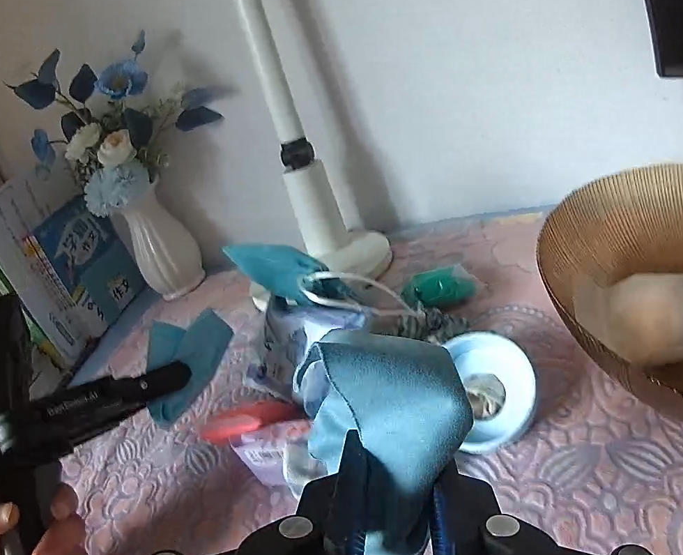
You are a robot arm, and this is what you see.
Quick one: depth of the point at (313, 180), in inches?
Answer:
about 17.7 inches
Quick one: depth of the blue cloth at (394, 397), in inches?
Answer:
about 3.8 inches
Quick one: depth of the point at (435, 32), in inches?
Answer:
about 15.2 inches
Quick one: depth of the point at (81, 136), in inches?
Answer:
about 18.4 inches
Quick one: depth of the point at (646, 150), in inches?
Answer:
about 14.7 inches
